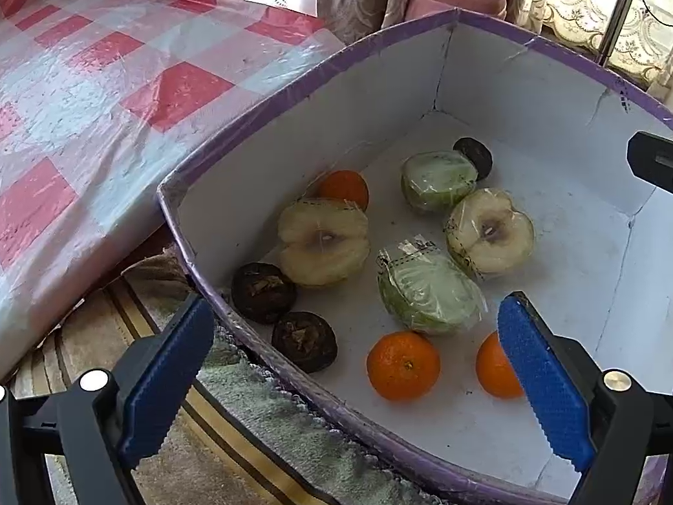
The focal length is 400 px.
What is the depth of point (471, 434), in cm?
19.7
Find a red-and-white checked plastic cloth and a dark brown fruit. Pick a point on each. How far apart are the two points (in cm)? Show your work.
Red-and-white checked plastic cloth: at (21, 86), depth ≈ 22.5 cm
Dark brown fruit: at (305, 337), depth ≈ 21.2 cm
Gap across the image ≈ 29.0 cm
Depth gap = 22.5 - 21.2 = 1.3 cm
Distance = sqrt(gap across the image^2 + depth gap^2) = sqrt(29.0^2 + 1.3^2) = 29.0 cm
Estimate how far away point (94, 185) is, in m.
0.167
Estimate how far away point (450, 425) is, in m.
0.201
